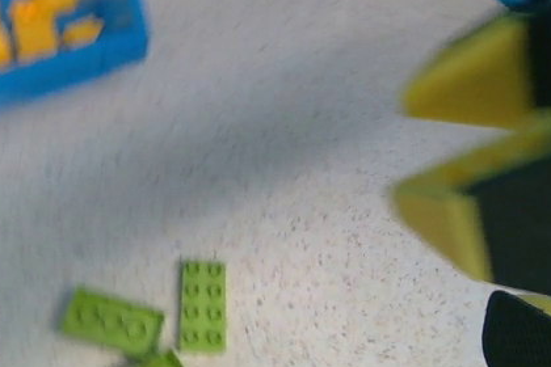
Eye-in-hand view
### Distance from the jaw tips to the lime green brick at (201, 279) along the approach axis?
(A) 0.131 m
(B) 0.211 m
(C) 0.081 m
(B)

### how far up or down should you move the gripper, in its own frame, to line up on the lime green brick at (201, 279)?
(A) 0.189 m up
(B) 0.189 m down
(B)

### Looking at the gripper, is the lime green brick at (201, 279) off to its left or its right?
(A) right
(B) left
(B)

